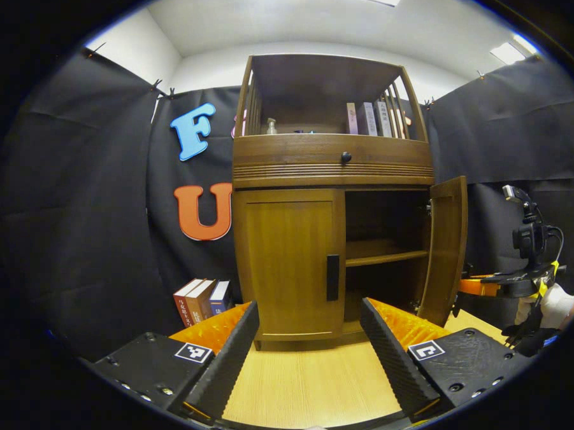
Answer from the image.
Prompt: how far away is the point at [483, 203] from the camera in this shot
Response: 68.3 centimeters

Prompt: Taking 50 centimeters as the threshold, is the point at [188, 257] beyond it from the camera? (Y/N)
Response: Y

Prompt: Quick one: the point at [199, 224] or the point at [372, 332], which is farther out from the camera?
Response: The point at [199, 224]

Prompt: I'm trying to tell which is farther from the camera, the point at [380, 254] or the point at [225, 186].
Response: The point at [225, 186]

